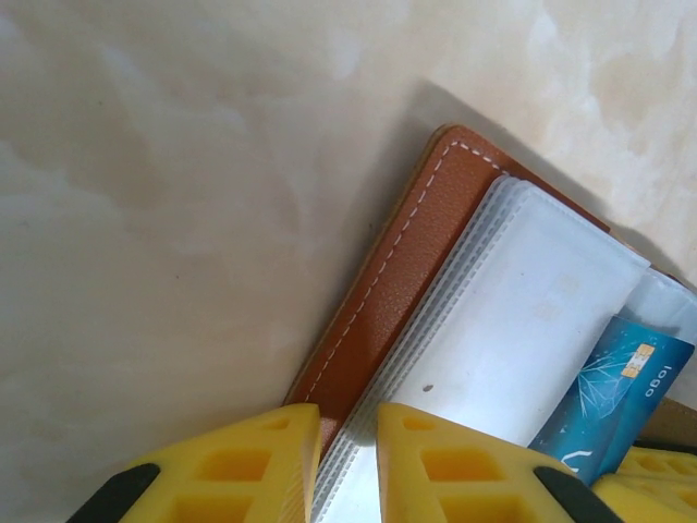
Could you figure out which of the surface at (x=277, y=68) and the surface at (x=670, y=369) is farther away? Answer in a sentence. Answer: For the surface at (x=277, y=68) versus the surface at (x=670, y=369), the deeper object is the surface at (x=670, y=369).
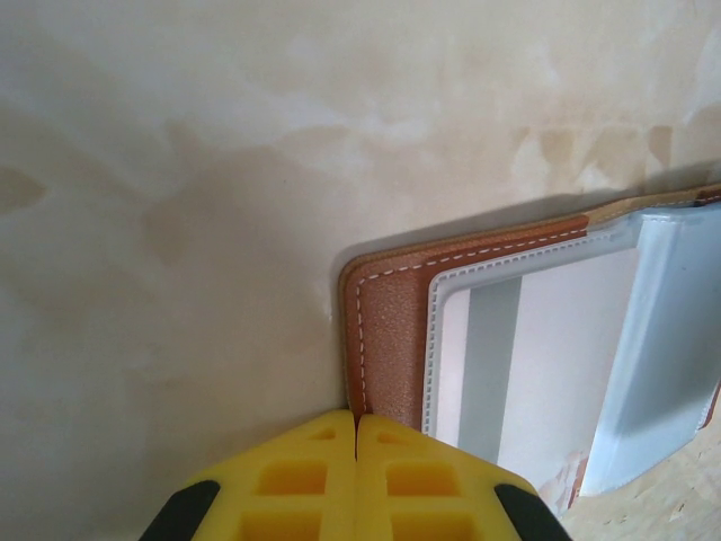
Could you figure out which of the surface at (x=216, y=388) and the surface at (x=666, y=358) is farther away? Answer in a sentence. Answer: For the surface at (x=216, y=388) versus the surface at (x=666, y=358), the deeper object is the surface at (x=666, y=358).
